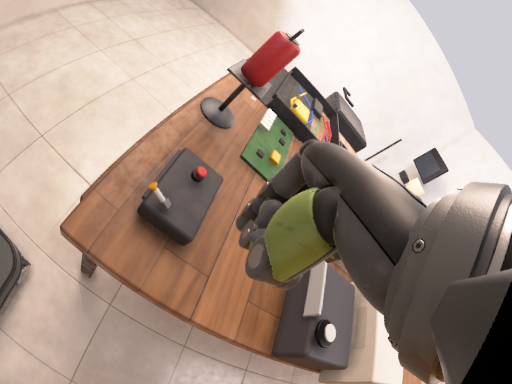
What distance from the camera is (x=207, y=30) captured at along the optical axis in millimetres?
2828

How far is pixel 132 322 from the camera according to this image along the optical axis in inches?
36.41

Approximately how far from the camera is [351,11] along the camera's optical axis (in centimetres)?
261.3

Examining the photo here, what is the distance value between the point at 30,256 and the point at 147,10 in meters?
2.910

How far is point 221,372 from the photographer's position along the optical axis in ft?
3.535

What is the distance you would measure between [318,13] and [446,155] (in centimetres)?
333.0

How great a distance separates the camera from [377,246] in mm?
61

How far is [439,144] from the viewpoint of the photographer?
3497 mm

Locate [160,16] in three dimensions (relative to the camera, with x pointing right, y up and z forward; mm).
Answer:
(-1195, 2195, 2215)

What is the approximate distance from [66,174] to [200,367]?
4.188 ft

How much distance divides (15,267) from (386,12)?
4.532m

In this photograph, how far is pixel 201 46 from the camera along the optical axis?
2.494m

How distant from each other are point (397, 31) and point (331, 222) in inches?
161.63

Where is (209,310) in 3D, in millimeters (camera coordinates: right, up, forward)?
(-108, -274, 493)

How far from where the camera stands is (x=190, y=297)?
479 mm

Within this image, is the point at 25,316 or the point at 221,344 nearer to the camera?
the point at 25,316

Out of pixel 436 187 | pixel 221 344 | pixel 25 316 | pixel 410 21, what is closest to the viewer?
pixel 25 316

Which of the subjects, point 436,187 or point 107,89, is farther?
point 436,187

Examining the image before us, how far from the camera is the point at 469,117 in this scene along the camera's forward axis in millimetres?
2923

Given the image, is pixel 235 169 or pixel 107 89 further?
pixel 107 89

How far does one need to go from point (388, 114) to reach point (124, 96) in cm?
393.4

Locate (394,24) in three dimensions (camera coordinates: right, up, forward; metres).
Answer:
(2.104, 2.545, 2.514)

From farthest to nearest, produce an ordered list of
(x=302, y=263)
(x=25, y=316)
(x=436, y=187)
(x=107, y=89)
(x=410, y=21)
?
1. (x=436, y=187)
2. (x=410, y=21)
3. (x=107, y=89)
4. (x=25, y=316)
5. (x=302, y=263)
